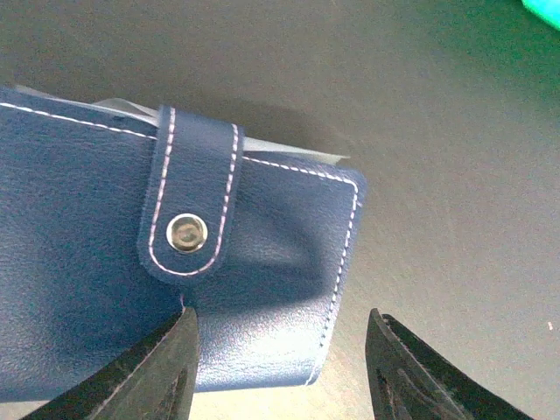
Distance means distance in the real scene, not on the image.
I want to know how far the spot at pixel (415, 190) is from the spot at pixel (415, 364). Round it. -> About 10 cm
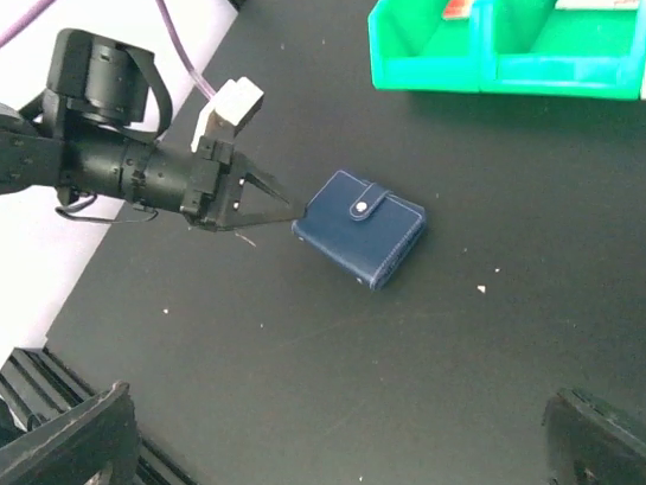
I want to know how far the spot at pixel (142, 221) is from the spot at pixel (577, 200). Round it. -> About 55 cm
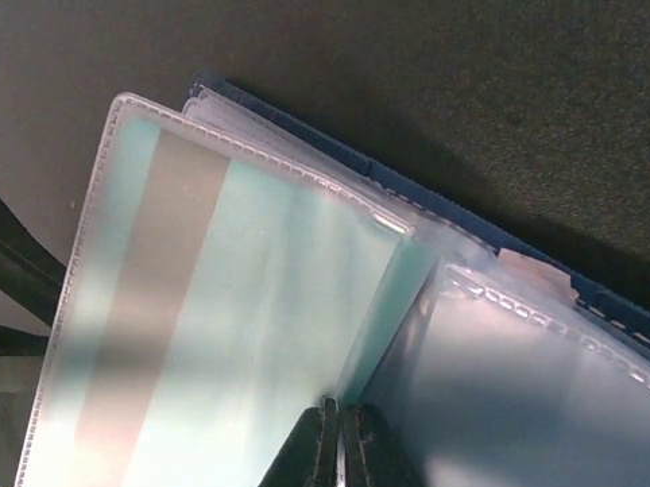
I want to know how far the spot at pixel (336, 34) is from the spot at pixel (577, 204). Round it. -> About 6 cm
